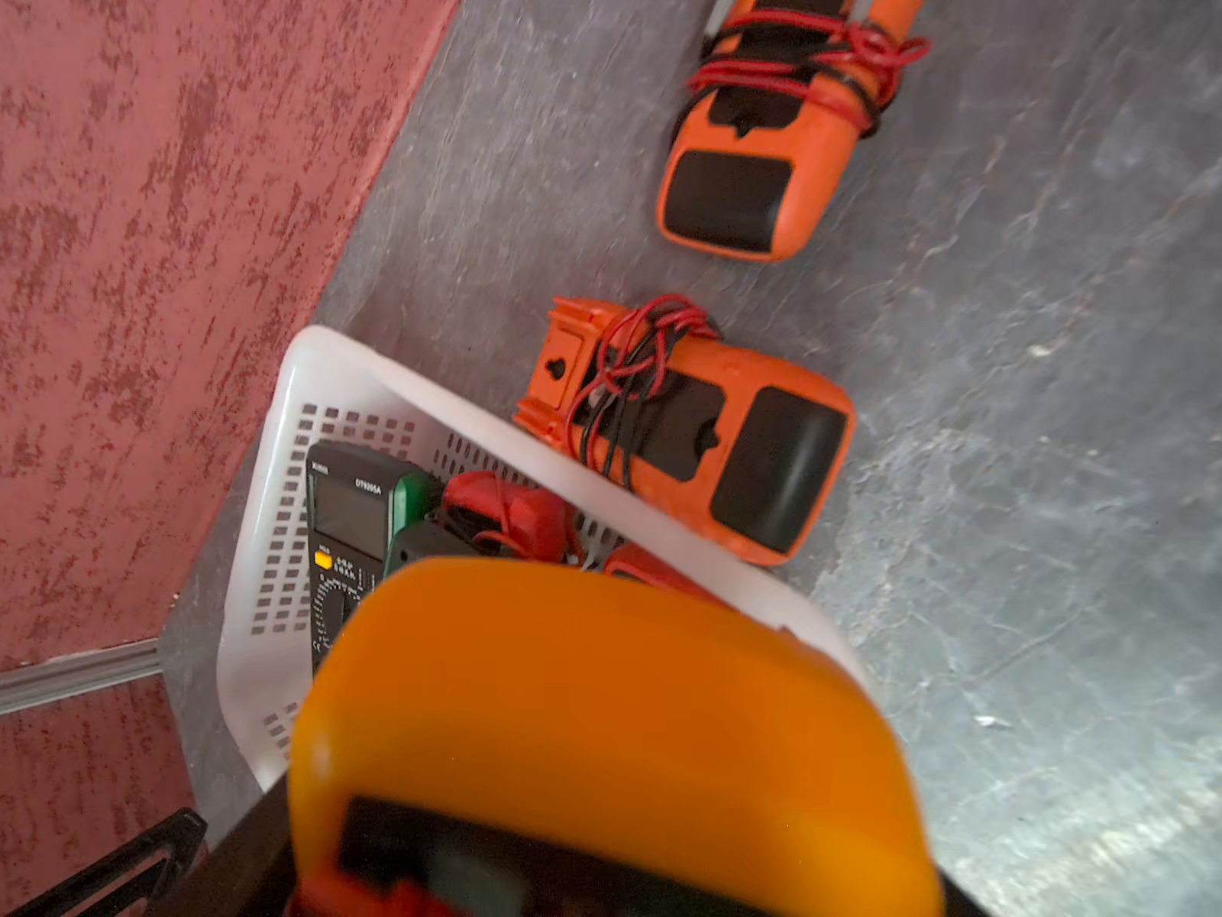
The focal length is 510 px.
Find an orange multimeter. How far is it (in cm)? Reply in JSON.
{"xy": [795, 84], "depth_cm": 20.6}
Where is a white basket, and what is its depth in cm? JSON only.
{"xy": [342, 396], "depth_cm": 34.3}
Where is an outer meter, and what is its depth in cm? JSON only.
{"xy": [373, 491], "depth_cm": 29.6}
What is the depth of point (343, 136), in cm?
44.0
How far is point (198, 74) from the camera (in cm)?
35.8
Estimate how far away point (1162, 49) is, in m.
0.18
